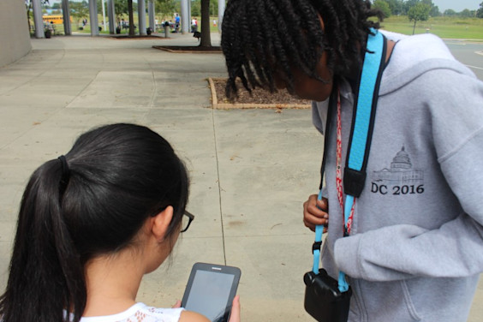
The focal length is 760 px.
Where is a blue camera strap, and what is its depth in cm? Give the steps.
Location: (356, 137)
Edge pixels: (341, 291), (377, 32)
Apparent size = sqrt((377 - 341)^2 + (291 - 32)^2) = 261 px
Physical size ≈ 47.9 cm
Distance = focal length * physical size / apparent size = 760 * 47.9 / 261 = 139.5 cm
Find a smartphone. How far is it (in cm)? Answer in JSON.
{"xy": [212, 294], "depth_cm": 167.0}
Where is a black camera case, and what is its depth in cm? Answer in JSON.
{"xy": [326, 300], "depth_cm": 151.1}
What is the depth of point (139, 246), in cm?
134.0
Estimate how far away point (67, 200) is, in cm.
125.1
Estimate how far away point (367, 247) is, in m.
1.398
